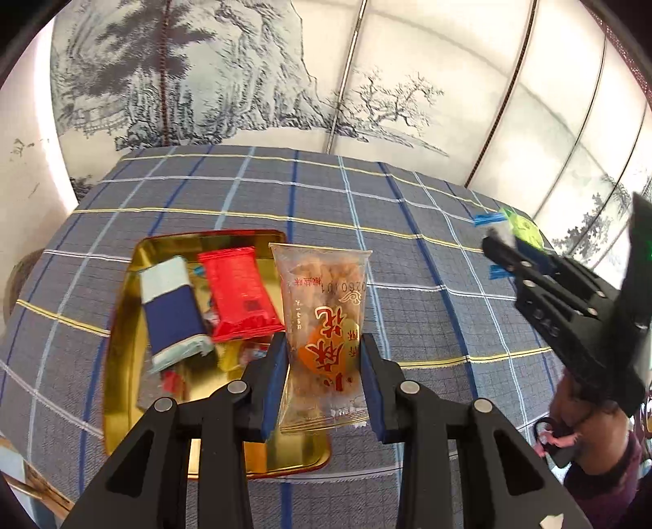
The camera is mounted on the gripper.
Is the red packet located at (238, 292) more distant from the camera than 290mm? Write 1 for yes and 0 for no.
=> 0
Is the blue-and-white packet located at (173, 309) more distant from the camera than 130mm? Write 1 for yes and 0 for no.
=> 1
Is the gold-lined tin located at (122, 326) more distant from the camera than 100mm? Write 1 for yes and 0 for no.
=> 1
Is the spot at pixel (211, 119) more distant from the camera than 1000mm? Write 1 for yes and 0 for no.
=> 0
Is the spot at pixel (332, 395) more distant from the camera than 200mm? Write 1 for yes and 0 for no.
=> 0
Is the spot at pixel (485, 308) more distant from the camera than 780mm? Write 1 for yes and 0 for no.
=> 0
